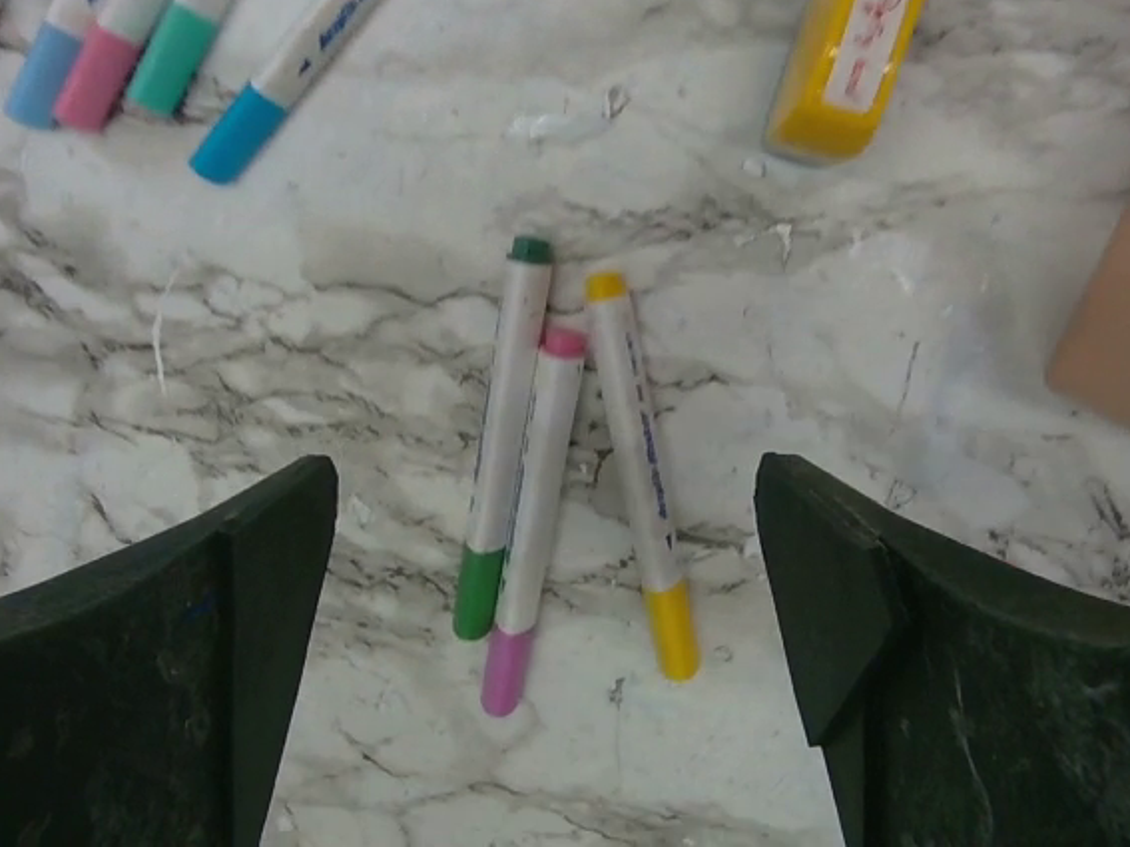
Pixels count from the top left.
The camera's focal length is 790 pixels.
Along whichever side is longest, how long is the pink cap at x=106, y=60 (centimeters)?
3.0 cm
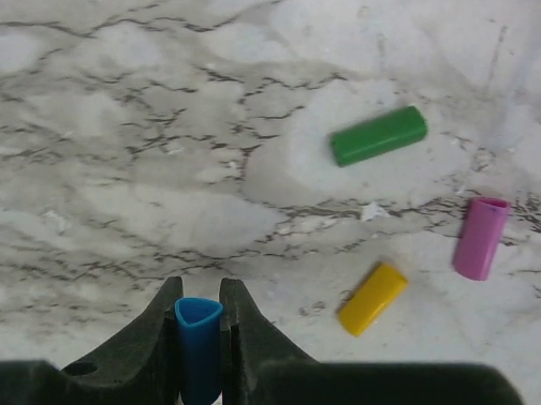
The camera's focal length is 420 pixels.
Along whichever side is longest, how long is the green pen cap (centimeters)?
3.1 cm
